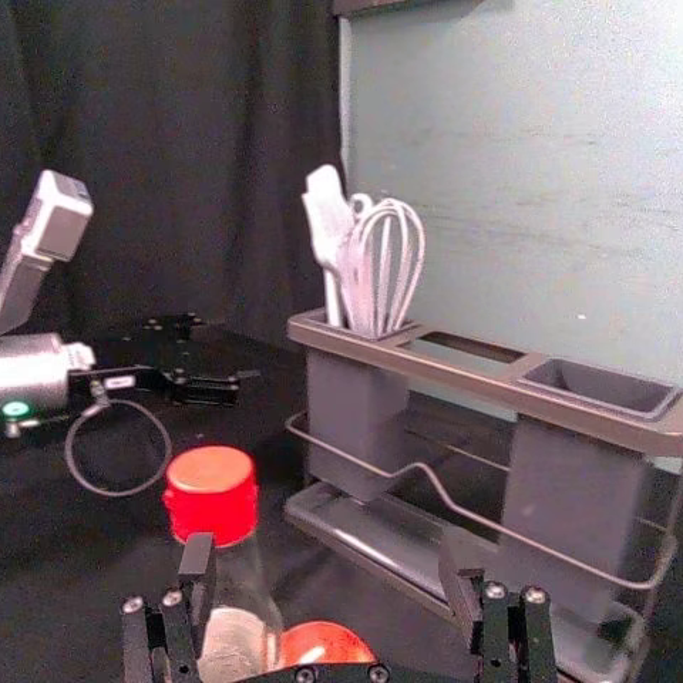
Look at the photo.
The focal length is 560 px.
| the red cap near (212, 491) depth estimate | 0.175 m. |
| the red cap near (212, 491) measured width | 0.030 m. |
